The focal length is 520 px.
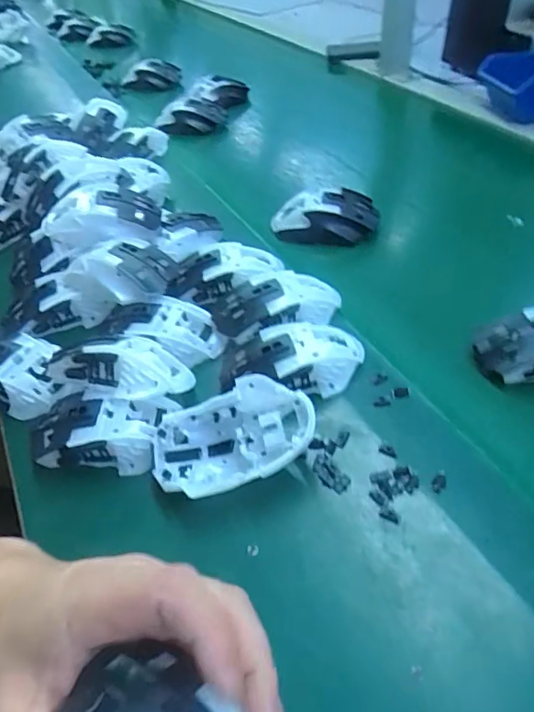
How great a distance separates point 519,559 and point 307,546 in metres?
0.13

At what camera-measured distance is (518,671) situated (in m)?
0.27

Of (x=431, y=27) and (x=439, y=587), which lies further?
(x=431, y=27)

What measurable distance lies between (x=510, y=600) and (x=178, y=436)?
23.4cm

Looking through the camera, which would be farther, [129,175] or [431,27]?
[431,27]

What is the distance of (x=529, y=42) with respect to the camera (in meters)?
0.77

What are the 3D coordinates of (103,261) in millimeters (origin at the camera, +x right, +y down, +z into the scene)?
(-148, -85, 471)

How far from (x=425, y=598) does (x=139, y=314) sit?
12.24 inches

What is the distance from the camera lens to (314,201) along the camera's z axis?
1.854 feet

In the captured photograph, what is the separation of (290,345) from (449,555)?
0.18 meters

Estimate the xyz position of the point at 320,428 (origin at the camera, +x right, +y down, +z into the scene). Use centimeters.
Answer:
(4.0, 5.4, 38.7)

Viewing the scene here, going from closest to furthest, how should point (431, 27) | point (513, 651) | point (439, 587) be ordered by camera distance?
1. point (513, 651)
2. point (439, 587)
3. point (431, 27)

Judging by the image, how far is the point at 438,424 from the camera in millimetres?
380

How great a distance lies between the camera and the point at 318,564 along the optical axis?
325 mm

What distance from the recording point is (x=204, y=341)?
0.45 meters

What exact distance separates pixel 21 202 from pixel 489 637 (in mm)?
631

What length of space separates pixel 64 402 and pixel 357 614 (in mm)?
268

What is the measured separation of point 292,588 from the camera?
1.043ft

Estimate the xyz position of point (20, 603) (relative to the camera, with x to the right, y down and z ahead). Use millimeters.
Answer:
(-106, 106, 224)

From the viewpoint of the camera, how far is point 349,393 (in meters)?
0.41

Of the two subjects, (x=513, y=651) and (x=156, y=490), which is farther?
(x=156, y=490)

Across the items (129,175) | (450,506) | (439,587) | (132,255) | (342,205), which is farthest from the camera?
(129,175)

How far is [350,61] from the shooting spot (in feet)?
3.14
